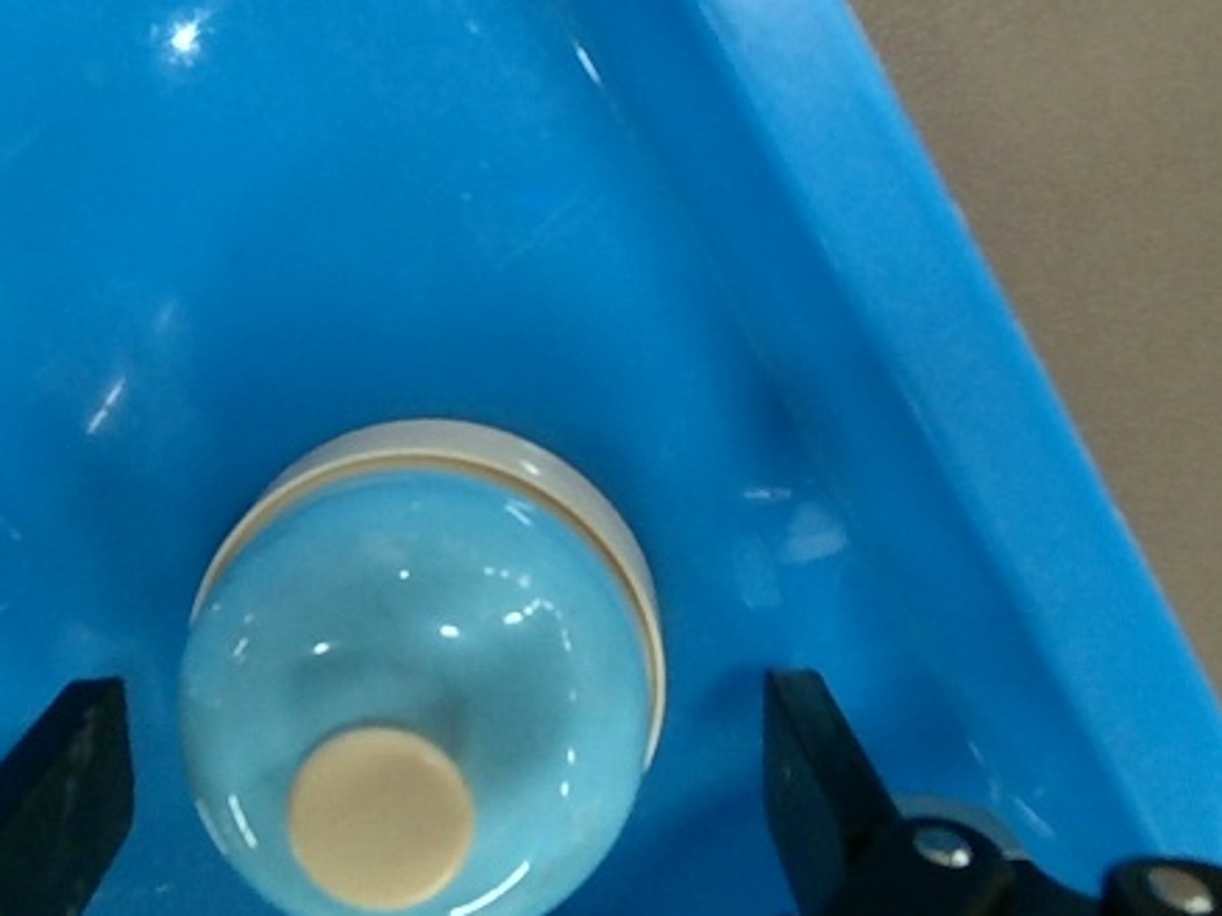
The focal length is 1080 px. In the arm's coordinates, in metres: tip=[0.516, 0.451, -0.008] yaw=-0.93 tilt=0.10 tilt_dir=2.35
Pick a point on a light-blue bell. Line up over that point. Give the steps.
Light-blue bell: at (424, 714)
Spot straight below the gripper: (447, 694)
Error right in the image ≈ 0.006 m, after correcting for the viewing angle (in raw pixels, the point is left of the landing spot)
Error up in the image ≈ 0.024 m
Image right, in the arm's axes = (cos(yaw), sin(yaw)) = (cos(-0.93), sin(-0.93)) = (0.598, -0.802)
Image up, in the arm's axes = (-sin(yaw), cos(yaw)) = (0.802, 0.598)
Move = error right · image right + error up · image up = 0.006 · (0.598, -0.802) + 0.024 · (0.802, 0.598) = (0.023, 0.010) m
Goal = tip + move = (0.516, 0.451) + (0.023, 0.010) = (0.539, 0.461) m
Distance to move = √(0.023² + 0.010²) = 0.025 m
Already lined up (within 0.02 m)? 0.025 ≥ 0.02, so no
